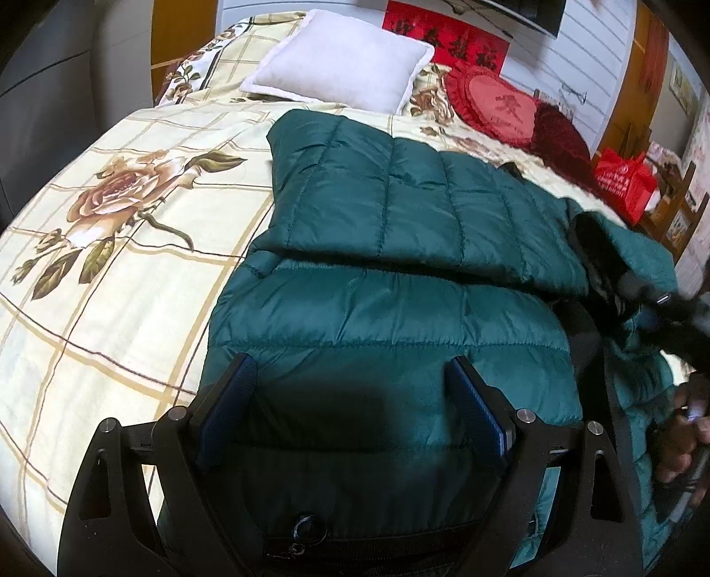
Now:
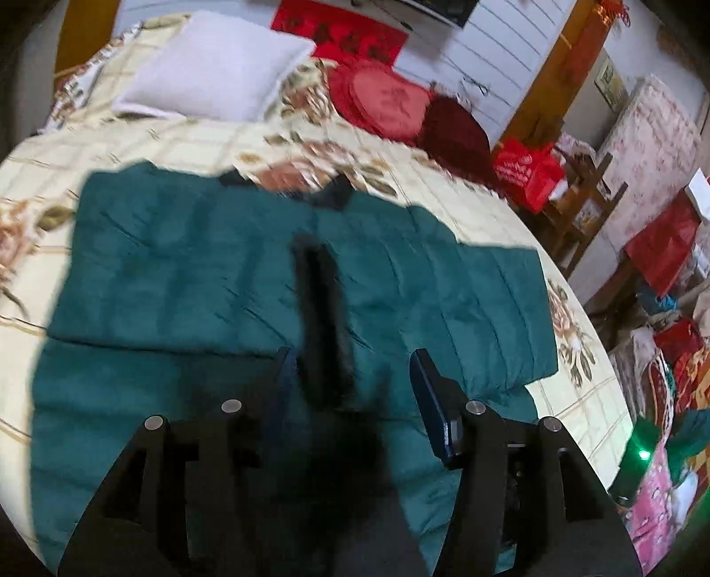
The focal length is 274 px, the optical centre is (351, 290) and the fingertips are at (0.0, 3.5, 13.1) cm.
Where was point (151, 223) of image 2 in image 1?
[395, 159]
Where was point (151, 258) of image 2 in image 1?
[408, 186]
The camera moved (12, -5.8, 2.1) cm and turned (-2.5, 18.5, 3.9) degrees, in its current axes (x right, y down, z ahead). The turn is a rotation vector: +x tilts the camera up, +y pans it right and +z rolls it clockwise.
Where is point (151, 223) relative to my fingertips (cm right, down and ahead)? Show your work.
Match in image 1: (395, 159)
Lens distortion: too large to triangulate
Estimated depth ≈ 16.7 cm
Right of the camera ≈ -15.5 cm
Down from the camera ≈ -5.2 cm
From the fingertips = (right, down, depth) − fingertips = (-15.5, -5.2, 16.7) − (0.0, 3.5, 13.1) = (-15.5, -8.7, 3.6) cm
Between the fingers? no
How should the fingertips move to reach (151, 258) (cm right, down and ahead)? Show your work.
Match in image 1: (408, 186)
Lens distortion: too large to triangulate
Estimated depth ≈ 15.5 cm
Right of the camera ≈ -14.1 cm
Down from the camera ≈ -2.3 cm
From the fingertips = (right, down, depth) − fingertips = (-14.1, -2.3, 15.5) − (0.0, 3.5, 13.1) = (-14.1, -5.8, 2.4) cm
Between the fingers? no
